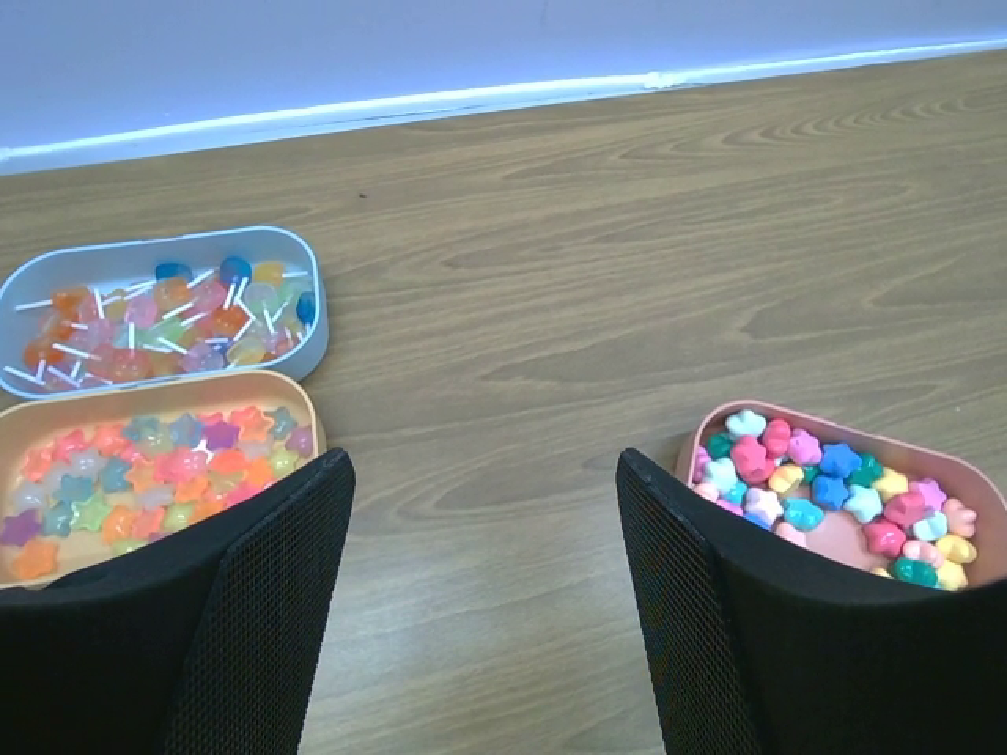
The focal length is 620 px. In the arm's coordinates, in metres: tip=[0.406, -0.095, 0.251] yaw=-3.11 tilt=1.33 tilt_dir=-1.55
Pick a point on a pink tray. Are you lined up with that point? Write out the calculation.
Pink tray: pixel (837, 538)
Going straight down, the gripper lands at: (471, 591)
Error right in the picture ≈ 0.226 m
Error up in the picture ≈ 0.032 m
Picture right, in the arm's axes = (cos(yaw), sin(yaw)) = (cos(-3.11), sin(-3.11)) = (-1.000, -0.032)
Picture up, in the arm's axes = (-sin(yaw), cos(yaw)) = (0.032, -1.000)
Move = error right * picture right + error up * picture up = 0.226 * (-1.000, -0.032) + 0.032 * (0.032, -1.000) = (-0.225, -0.039) m
Goal = tip + move = (0.406, -0.095) + (-0.225, -0.039) = (0.181, -0.134) m
Distance to move = sqrt((-0.225)^2 + (-0.039)^2) = 0.228 m
Lined up (within 0.02 m)? 0.228 >= 0.02, so no
